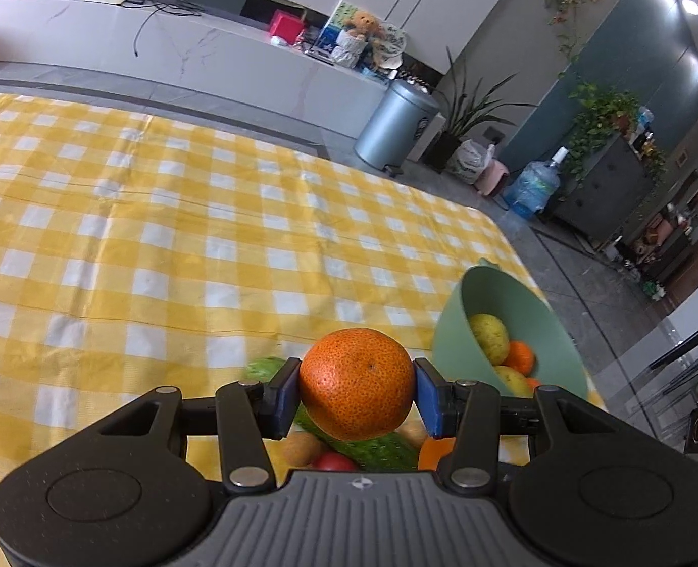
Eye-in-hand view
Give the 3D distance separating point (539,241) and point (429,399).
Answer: 247 centimeters
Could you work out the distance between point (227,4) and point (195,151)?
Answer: 151 centimeters
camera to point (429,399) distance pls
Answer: 11 centimeters
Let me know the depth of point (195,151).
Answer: 41 centimeters
